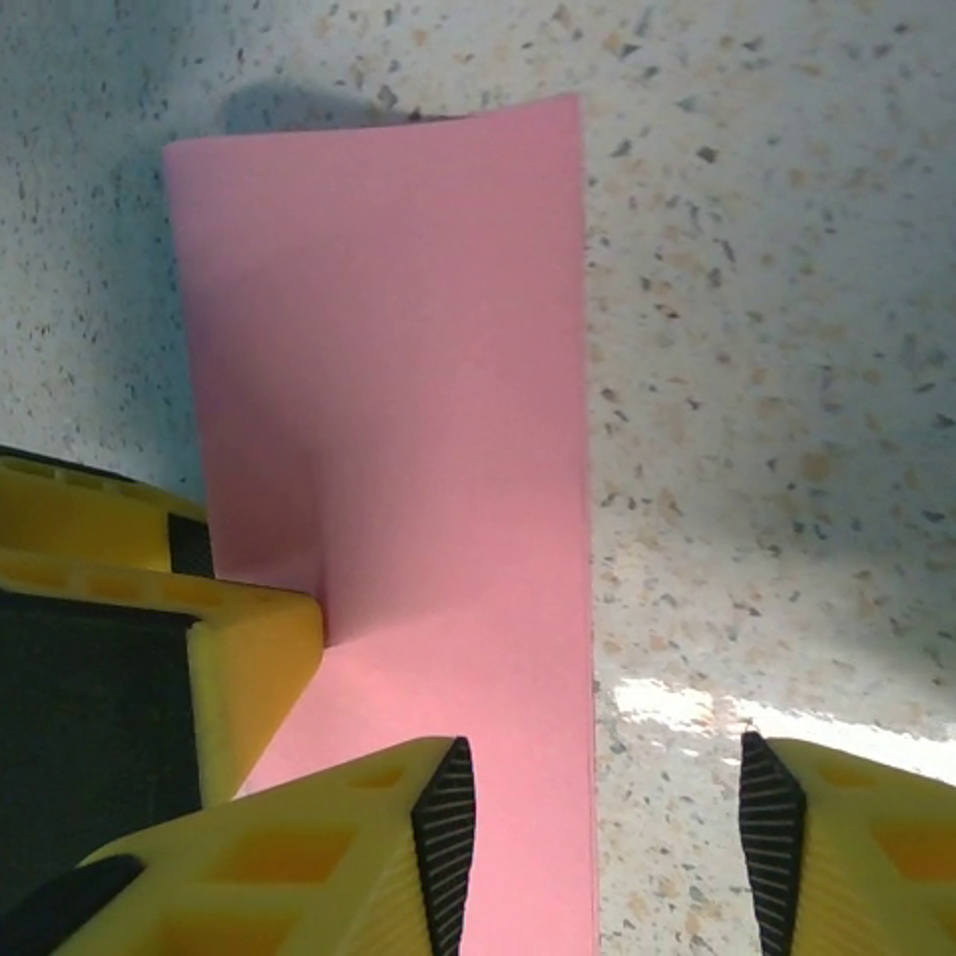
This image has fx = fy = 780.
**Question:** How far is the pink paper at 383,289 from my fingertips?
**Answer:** 9.9 cm

